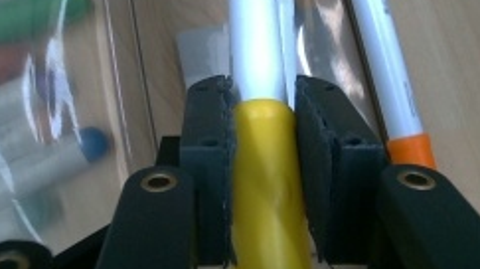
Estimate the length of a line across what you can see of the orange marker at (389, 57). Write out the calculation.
Real size ≈ 1.5 cm
Endpoints: (368, 63), (402, 54)
Apparent size = √((402 − 368)² + (63 − 54)²) = 35 px
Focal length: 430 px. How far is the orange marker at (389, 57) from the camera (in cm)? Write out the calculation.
Depth = focal length × real size / apparent size = 430 × 1.5 / 35 = 18.4 cm
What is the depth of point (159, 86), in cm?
19.0
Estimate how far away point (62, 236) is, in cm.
17.4
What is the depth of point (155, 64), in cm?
19.2
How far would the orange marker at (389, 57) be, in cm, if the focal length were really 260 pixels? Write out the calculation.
Depth = focal length × real size / apparent size = 260 × 1.5 / 35 = 11.1 cm
